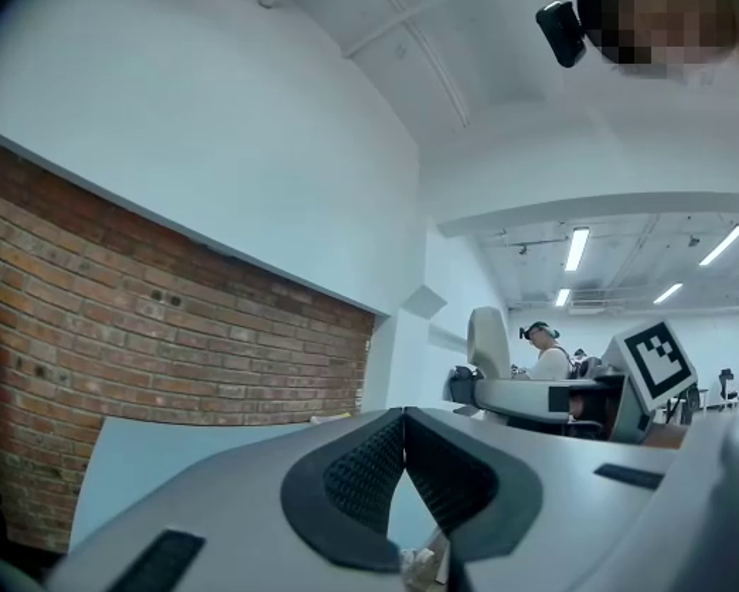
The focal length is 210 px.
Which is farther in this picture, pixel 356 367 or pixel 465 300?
pixel 465 300

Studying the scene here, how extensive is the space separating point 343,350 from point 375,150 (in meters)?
1.307

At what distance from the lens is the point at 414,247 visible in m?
1.386

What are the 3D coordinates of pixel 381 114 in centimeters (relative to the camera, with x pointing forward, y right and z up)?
(137.1, 5.3, 140.5)

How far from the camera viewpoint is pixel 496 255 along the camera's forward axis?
10.301 feet

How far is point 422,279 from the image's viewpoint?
1259 millimetres

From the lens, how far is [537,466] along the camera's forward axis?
43mm

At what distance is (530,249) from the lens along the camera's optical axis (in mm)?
2783

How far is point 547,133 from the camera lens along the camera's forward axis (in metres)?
1.061

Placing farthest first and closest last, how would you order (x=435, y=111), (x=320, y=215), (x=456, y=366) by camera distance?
(x=456, y=366) > (x=435, y=111) > (x=320, y=215)

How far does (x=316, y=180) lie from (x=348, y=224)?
272mm

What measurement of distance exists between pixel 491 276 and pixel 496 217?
286.3 cm

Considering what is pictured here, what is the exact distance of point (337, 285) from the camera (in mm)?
1033

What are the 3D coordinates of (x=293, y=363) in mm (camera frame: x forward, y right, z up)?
(980, -365, -317)

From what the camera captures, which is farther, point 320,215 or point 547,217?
point 547,217

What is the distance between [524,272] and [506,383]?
4.331 m

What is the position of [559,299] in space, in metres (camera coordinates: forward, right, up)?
(3.681, 4.222, -0.048)

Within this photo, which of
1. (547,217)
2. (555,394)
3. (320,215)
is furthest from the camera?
(547,217)

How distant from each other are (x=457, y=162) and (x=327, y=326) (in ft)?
5.291

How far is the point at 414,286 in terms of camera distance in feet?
4.208

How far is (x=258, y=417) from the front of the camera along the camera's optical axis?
2.686 ft

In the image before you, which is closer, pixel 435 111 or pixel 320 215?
pixel 320 215

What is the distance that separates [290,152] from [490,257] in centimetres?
335.3
